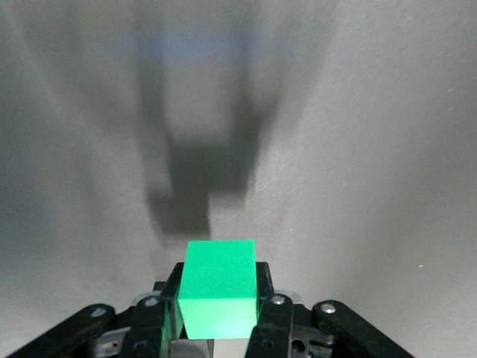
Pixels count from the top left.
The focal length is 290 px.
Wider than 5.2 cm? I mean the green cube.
No.
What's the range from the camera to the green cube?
12.7 cm.
